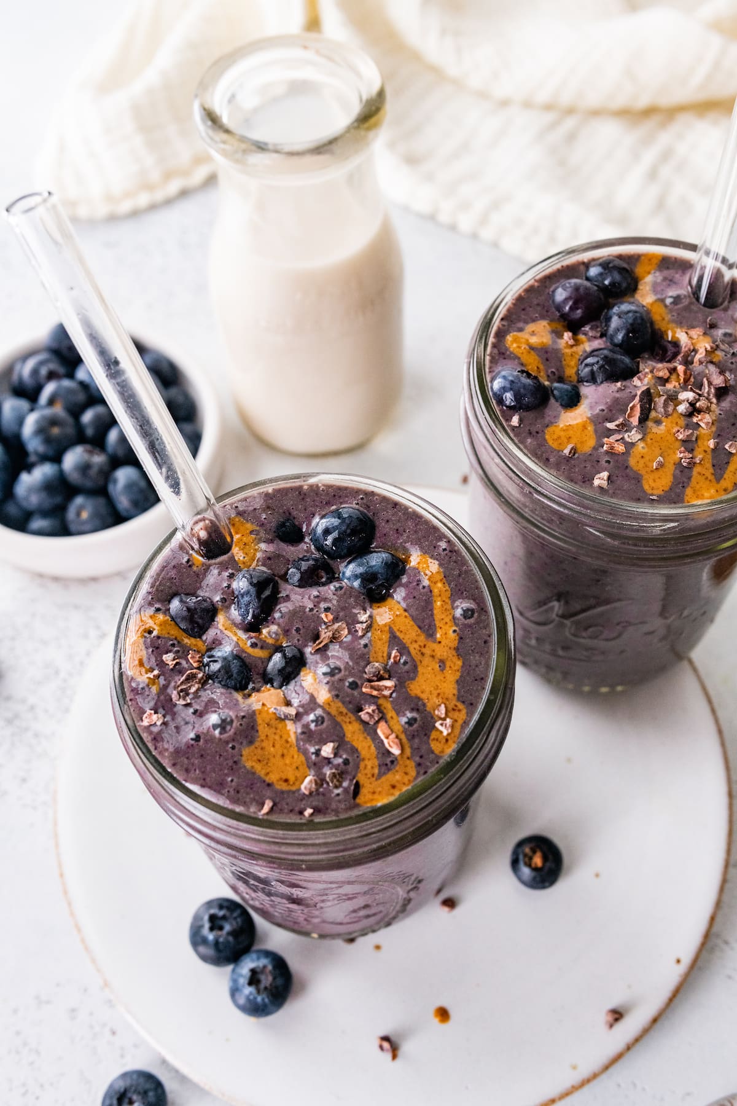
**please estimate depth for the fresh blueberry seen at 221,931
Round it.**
40 centimetres

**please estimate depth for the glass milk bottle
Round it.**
45 centimetres

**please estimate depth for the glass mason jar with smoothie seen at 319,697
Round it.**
34 centimetres

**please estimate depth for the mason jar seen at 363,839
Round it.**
33 centimetres

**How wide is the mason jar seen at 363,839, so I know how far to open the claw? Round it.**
9 centimetres

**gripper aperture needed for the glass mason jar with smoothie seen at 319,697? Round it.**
9 centimetres

